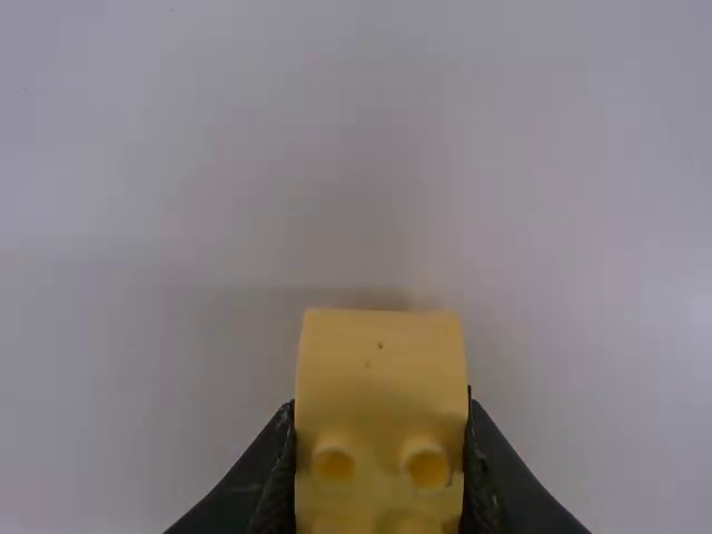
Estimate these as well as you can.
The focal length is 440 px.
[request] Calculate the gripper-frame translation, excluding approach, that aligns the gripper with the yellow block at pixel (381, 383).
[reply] 2 mm to the right; 17 mm up
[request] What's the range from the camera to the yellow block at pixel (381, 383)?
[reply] 82 mm
